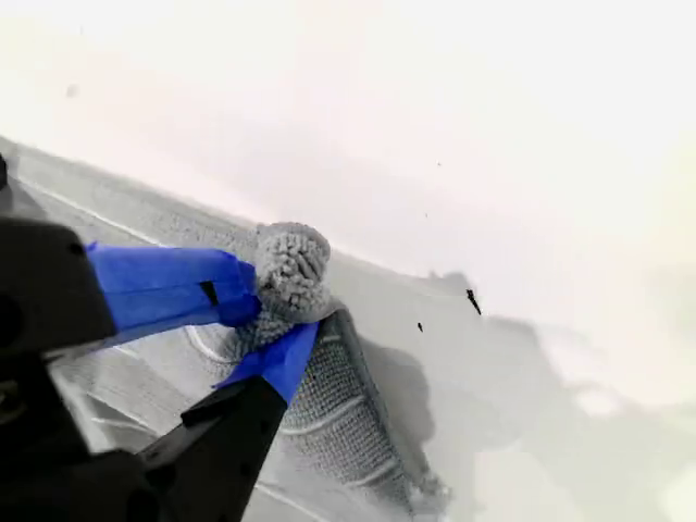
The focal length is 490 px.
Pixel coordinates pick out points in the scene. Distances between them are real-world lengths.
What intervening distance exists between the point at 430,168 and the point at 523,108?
0.031 m

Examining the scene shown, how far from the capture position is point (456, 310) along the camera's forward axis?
16.0 centimetres

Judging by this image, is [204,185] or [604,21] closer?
[604,21]

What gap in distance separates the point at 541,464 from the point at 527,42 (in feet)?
0.419

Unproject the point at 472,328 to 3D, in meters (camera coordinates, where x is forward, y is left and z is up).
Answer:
(0.159, -0.039, -0.022)

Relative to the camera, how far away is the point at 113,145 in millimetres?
201

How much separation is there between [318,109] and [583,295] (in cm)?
10.0

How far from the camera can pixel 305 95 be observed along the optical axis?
0.538 ft

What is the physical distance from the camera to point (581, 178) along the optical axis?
0.133m

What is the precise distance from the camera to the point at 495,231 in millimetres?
147

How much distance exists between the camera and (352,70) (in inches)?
6.07

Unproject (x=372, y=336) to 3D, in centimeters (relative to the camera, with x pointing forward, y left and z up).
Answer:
(17.6, -0.7, -2.7)

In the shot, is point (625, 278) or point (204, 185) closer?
point (625, 278)

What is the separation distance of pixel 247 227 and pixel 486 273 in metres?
0.088

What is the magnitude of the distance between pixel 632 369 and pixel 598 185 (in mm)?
53

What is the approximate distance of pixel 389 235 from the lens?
6.39 inches

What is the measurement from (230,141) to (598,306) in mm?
133

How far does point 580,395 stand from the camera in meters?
0.148

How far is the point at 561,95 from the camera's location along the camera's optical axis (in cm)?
12.9

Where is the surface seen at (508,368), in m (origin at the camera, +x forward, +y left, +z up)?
(0.156, -0.050, -0.034)

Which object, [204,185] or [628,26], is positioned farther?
[204,185]
